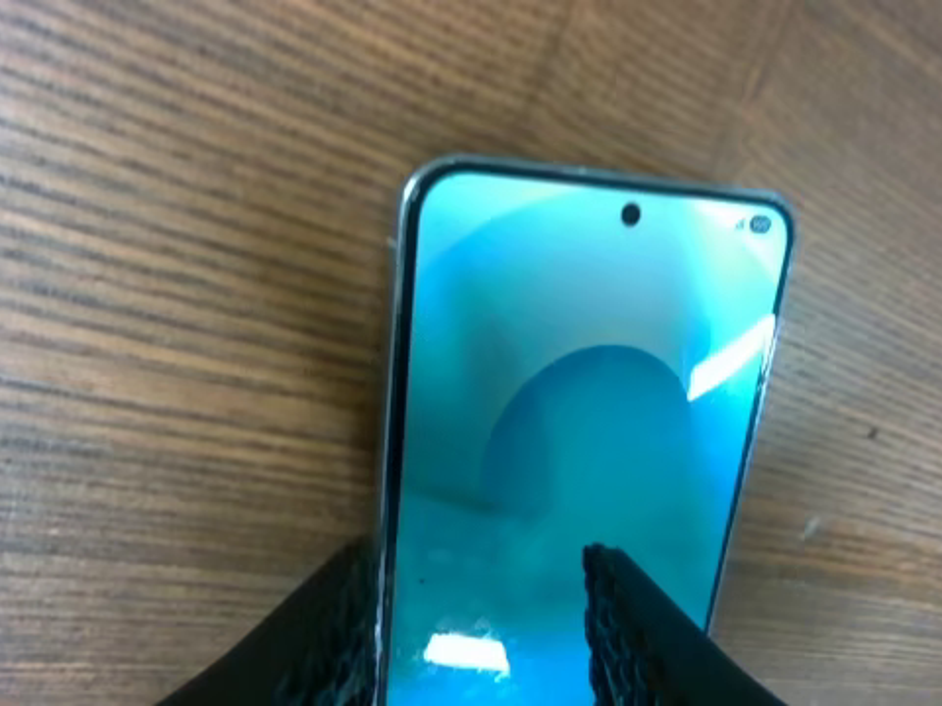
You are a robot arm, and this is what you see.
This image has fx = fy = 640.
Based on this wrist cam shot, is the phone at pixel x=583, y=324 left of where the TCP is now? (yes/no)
No
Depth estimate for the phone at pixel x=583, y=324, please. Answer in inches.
4 inches
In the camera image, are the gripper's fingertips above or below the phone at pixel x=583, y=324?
Below
